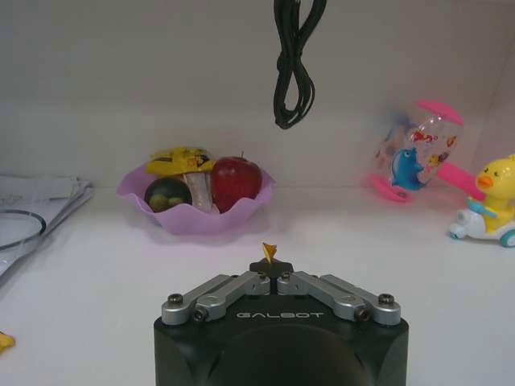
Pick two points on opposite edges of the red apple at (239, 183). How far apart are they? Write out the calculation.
True size ~ 6.9 cm
Edges: (213, 185), (261, 182)
Apparent size = sqrt((261 - 213)**2 + (185 - 182)**2) = 48 px
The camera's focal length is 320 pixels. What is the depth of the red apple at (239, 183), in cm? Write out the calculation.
Distance from the camera = focal length * true size / apparent size = 320 * 6.9 / 48 = 46.0 cm
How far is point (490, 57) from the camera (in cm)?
54.4
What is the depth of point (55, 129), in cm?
49.7
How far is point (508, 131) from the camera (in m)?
0.55
